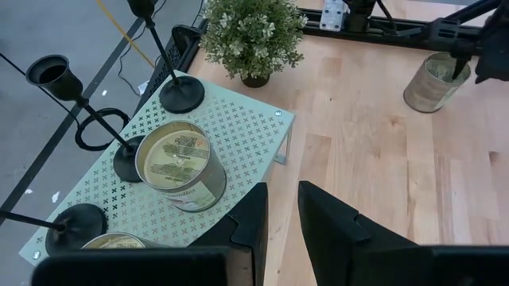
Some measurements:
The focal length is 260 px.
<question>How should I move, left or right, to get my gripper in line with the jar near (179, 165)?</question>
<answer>left</answer>
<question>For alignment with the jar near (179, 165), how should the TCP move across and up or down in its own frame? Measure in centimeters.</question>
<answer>It's 8.9 cm to the left and 5.3 cm down in the gripper's frame.</answer>
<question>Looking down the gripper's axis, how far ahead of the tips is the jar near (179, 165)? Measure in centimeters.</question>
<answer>14.1 cm more.</answer>
